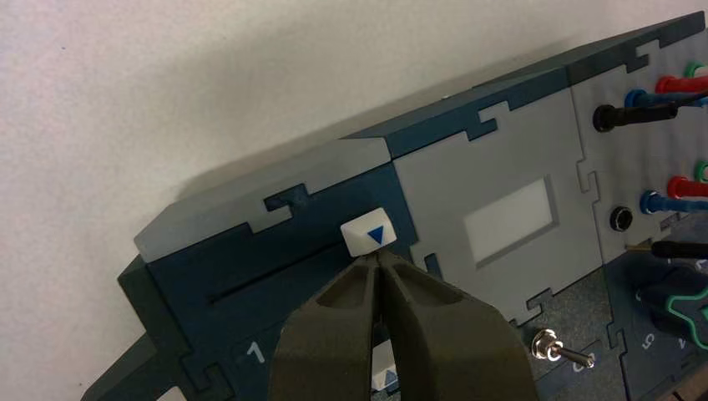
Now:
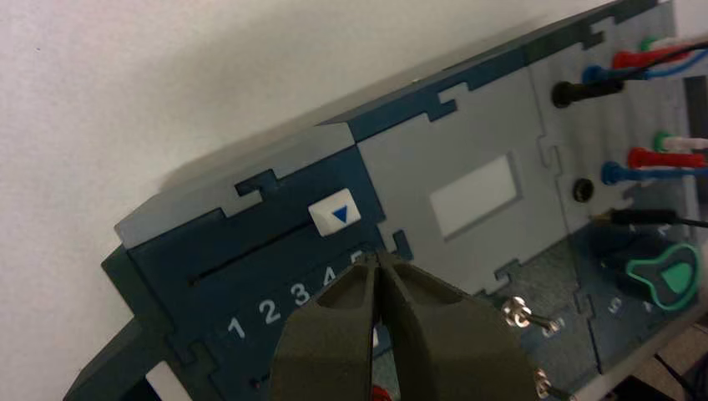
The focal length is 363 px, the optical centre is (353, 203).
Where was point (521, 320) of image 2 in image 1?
[552, 354]
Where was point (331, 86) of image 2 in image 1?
[358, 99]
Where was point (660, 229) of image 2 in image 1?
[698, 262]
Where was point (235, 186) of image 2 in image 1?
[264, 201]
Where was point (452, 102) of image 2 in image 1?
[493, 121]
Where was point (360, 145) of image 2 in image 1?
[396, 162]
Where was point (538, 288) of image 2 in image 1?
[569, 320]
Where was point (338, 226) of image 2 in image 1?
[372, 247]
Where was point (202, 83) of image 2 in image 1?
[227, 90]
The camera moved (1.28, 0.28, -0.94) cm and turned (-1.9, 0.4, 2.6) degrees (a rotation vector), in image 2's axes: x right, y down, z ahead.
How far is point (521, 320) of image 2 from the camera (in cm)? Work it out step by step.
Same point in image 1: (552, 354)
Lens distortion: small
With the camera's turn undone = (552, 354) rotated by (1.9, -0.4, -2.6) degrees = (552, 331)
Disparity in x = 552 - 521 = 31 px
Pixels from centre = 552 - 353 = 199 px
Depth = (focal length × move right - pixels from centre × move ahead) / disparity = (363 × 1.28 - 199 × (-0.94)) / 31 = (464.64 - (-187.06)) / 31 = 651.7 / 31 = 21.0 cm
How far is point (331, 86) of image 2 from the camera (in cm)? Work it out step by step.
Same point in image 1: (358, 99)
Lens distortion: small
With the camera's turn undone = (358, 99) rotated by (1.9, -0.4, -2.6) degrees = (350, 86)
Disparity in x = 350 - 331 = 19 px
Pixels from centre = 350 - 353 = -3 px
Depth = (focal length × move right - pixels from centre × move ahead) / disparity = (363 × 1.28 - (-3) × (-0.94)) / 19 = (464.64 - 2.82) / 19 = 461.82 / 19 = 24.3 cm
